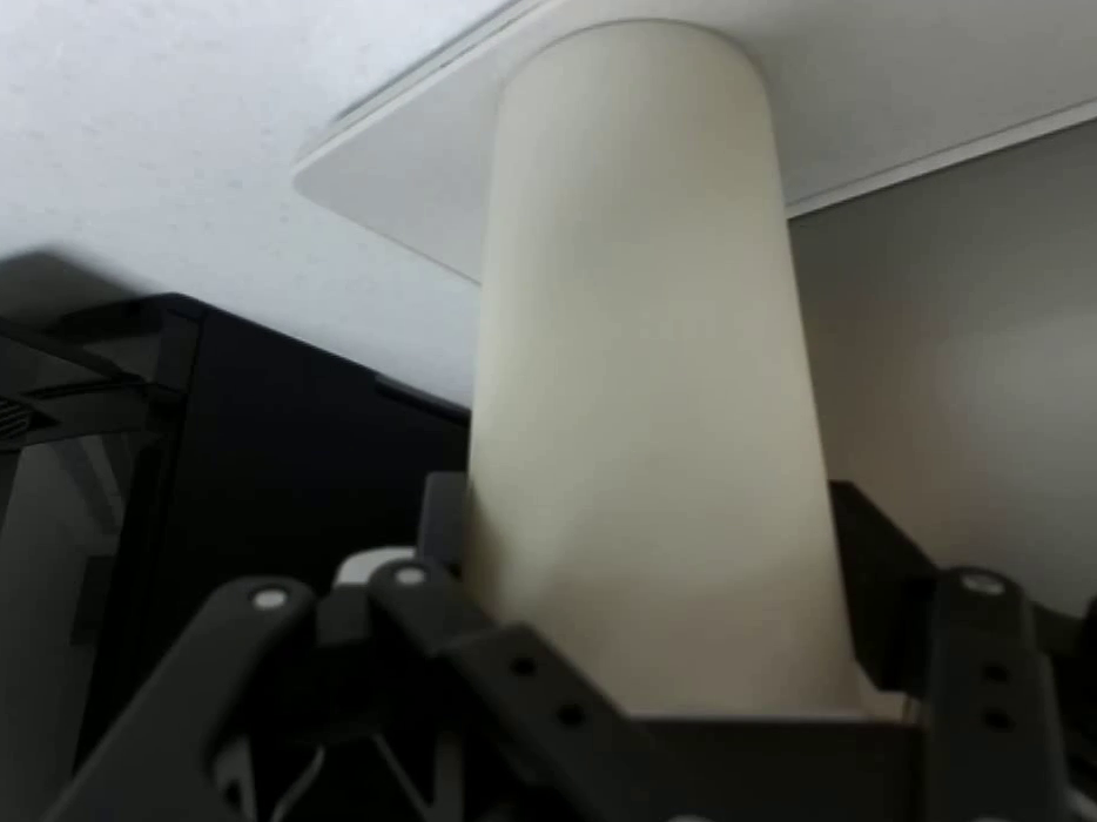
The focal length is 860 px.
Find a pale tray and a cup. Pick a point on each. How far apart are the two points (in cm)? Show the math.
Pale tray: pixel (950, 100), depth ≈ 18.7 cm
Cup: pixel (644, 329), depth ≈ 14.8 cm
Offset in the image plane ≈ 9.2 cm
Depth offset = 18.7 - 14.8 = 3.9 cm
Distance = √(offset in the image plane² + depth offset²) = √(9.2² + 3.9²) = 10.0 cm
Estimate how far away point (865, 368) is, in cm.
20.9
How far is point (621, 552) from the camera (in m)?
0.133
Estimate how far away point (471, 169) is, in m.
0.226
